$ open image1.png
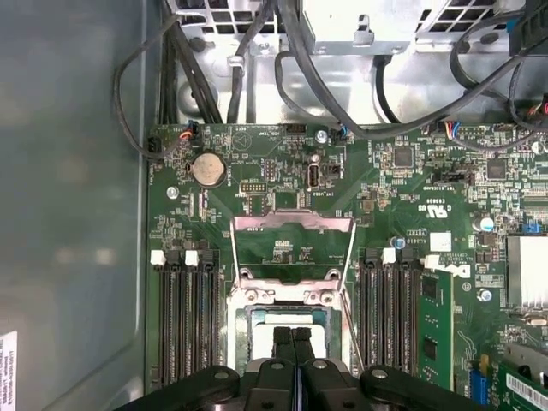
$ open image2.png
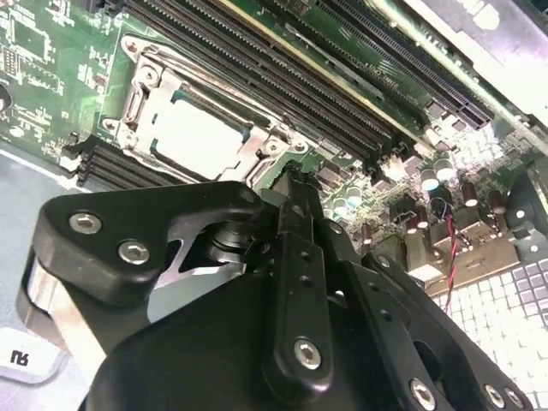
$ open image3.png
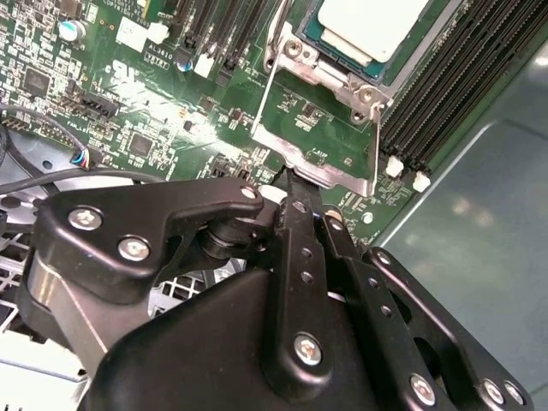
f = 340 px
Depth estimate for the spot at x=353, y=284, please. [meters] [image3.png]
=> Roughly 0.092 m
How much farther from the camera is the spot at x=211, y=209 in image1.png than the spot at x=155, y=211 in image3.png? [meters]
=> 0.132 m
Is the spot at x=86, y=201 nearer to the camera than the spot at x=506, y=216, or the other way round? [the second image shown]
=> The spot at x=86, y=201
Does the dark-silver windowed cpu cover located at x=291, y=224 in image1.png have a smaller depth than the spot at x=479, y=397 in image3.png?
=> No
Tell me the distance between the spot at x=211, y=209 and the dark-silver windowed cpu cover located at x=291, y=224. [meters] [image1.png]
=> Roughly 0.051 m
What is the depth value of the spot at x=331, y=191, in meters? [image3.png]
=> Roughly 0.214 m
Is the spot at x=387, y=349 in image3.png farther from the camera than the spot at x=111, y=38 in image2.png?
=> No
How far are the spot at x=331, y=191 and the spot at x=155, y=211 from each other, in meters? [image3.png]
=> Roughly 0.147 m
